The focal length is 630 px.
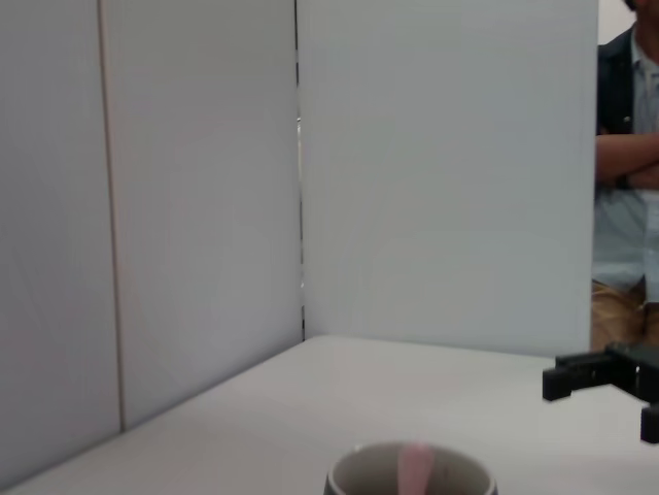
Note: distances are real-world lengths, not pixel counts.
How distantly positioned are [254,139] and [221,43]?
0.124 metres

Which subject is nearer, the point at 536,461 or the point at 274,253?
the point at 536,461

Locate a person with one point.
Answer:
[627, 197]

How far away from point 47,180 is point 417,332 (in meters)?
0.545

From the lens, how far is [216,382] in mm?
749

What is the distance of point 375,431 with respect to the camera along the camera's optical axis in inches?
23.39

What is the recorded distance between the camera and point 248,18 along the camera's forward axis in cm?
77.9

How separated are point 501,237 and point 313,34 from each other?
0.390m

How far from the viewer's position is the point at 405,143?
2.843ft

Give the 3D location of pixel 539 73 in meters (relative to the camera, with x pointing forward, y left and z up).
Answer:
(0.785, -0.268, 0.219)

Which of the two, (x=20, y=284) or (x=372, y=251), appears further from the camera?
(x=372, y=251)

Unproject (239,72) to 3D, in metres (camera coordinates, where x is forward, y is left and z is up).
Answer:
(0.766, 0.101, 0.216)

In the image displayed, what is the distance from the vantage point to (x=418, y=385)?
0.726 meters

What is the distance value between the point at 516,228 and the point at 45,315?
570 mm

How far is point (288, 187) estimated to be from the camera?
0.888 metres

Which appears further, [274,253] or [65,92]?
[274,253]

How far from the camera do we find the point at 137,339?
2.053 feet

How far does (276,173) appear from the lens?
33.68 inches
